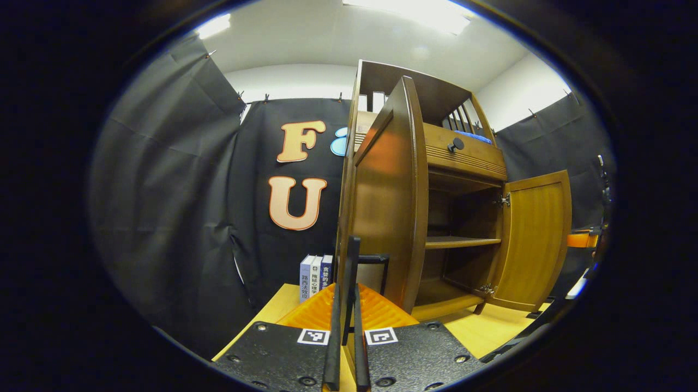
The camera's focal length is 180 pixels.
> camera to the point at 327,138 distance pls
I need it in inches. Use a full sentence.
The point at 327,138 lies at roughly 35.8 in from the camera.
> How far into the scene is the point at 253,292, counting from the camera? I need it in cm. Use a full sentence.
The point at 253,292 is at a depth of 79.9 cm.
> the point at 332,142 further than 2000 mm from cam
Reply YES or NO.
NO.
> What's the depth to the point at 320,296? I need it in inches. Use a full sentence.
From the viewpoint of this photo, the point at 320,296 is 4.0 in away.
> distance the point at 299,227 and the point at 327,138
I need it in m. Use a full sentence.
Taking depth into account, the point at 299,227 and the point at 327,138 are 0.565 m apart.
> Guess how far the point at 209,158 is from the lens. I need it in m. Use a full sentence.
Measured from the camera, the point at 209,158 is 0.641 m away.
